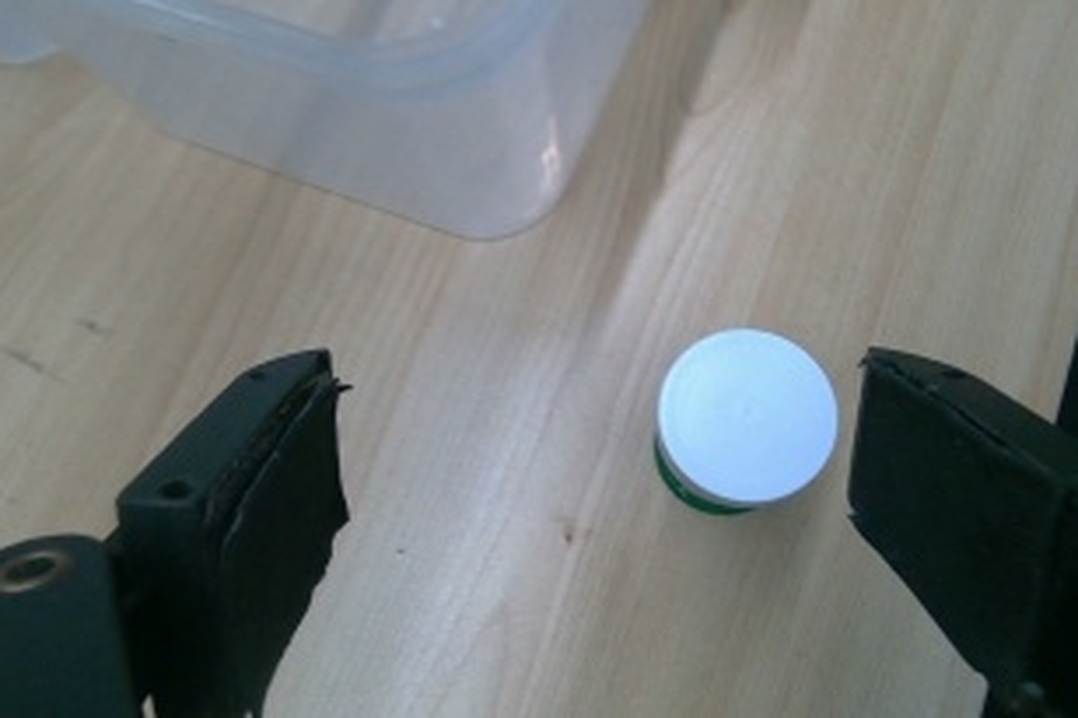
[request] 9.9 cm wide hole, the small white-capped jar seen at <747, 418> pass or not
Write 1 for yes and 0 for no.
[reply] 1
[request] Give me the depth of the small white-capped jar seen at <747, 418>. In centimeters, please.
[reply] From the lens, the small white-capped jar seen at <747, 418> is about 17.0 cm away.
